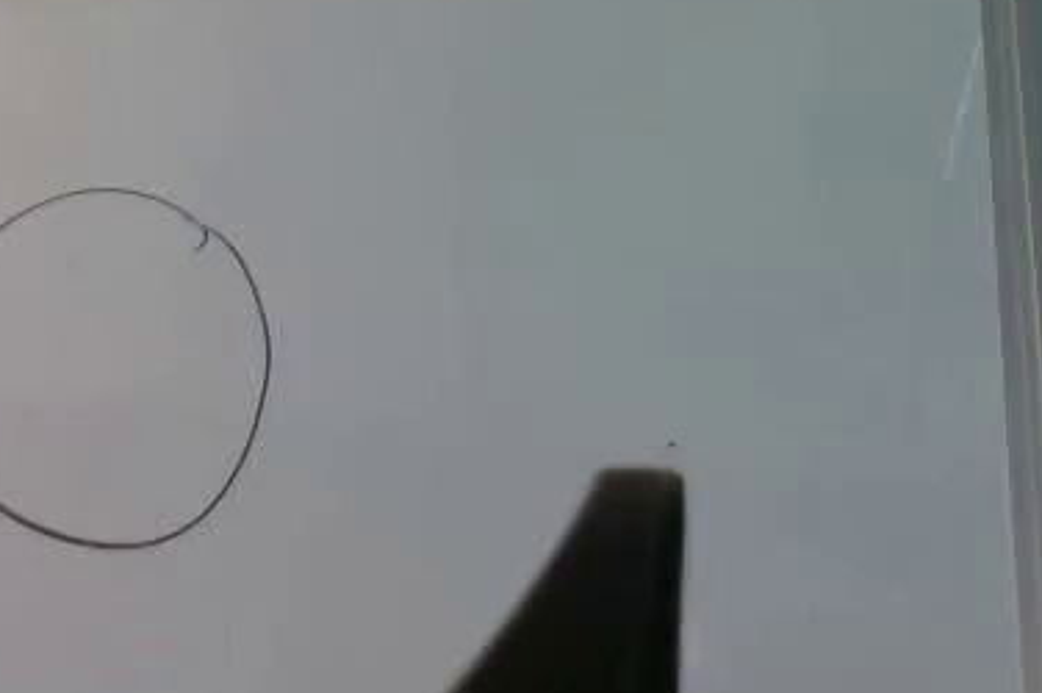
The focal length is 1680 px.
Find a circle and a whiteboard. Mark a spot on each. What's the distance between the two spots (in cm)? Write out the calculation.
Circle: at (92, 367), depth: about 44.9 cm
Whiteboard: at (583, 148), depth: about 49.0 cm
Offset in the image plane: about 13.7 cm
Depth offset = 49.0 - 44.9 = 4.1 cm
Distance = sqrt(offset in the image plane^2 + depth offset^2) = sqrt(13.7^2 + 4.1^2) = 14.3 cm
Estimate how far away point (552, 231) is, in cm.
47.0
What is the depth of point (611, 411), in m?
0.432
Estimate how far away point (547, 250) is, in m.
0.466
